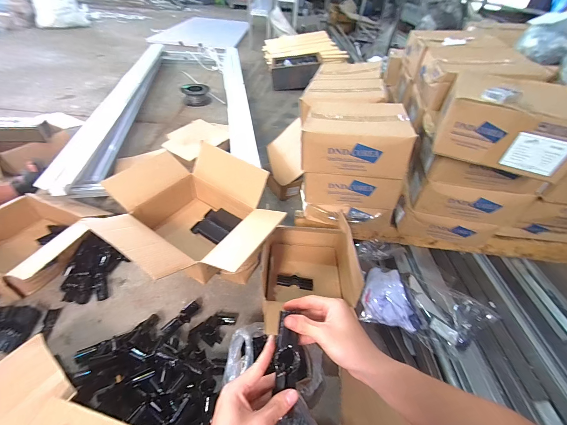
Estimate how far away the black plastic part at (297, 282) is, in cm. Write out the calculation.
Edge pixels: (276, 278), (313, 284)
Actual size ≈ 13.7 cm
Size in pixels = √((313 − 276)² + (284 − 278)²) = 37 px
Focal length ≈ 250 px
Distance from the camera = focal length × actual size ÷ size in pixels = 250 × 13.7 ÷ 37 = 92.6 cm
